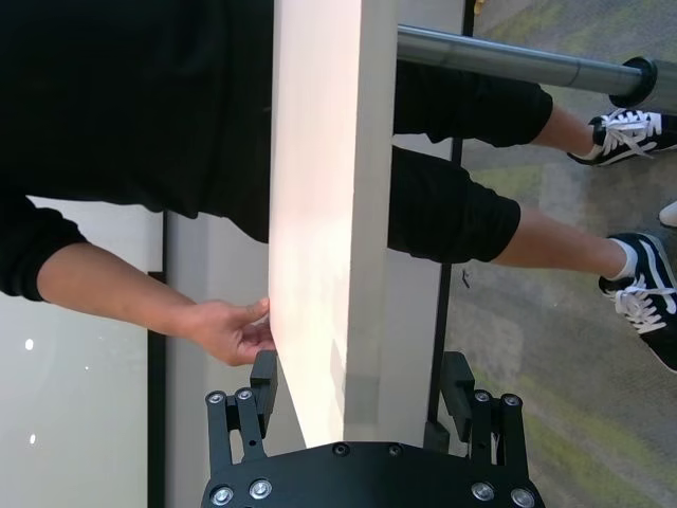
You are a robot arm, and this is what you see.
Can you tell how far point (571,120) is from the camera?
81.7 cm

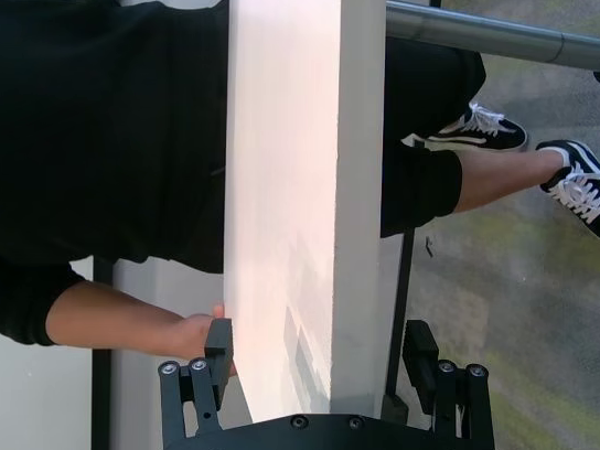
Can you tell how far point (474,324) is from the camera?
123.3 cm

